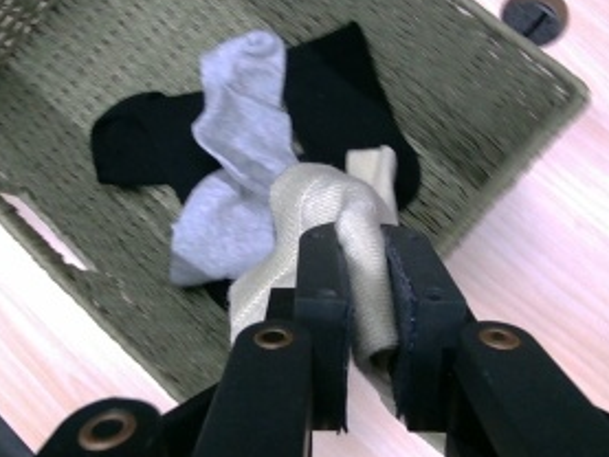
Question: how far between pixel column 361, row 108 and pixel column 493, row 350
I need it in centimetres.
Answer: 30.7 centimetres

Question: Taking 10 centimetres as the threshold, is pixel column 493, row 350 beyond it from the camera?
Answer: nope

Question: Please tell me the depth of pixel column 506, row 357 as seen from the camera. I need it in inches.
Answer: 2.6 inches

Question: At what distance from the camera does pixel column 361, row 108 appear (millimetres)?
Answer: 355 millimetres

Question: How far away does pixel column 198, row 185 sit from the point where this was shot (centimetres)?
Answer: 35.2 centimetres

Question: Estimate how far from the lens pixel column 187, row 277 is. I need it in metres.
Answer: 0.346 metres

